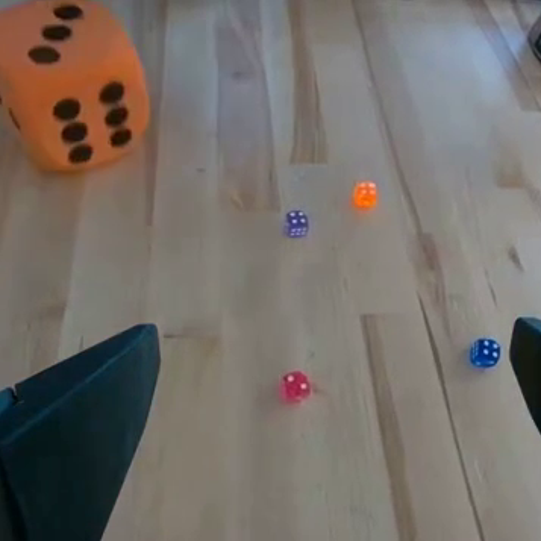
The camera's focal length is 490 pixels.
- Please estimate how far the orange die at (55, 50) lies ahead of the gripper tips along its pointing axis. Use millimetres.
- about 213 millimetres
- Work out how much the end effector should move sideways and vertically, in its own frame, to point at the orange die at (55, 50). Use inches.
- left: 6.1 inches, up: 2.8 inches
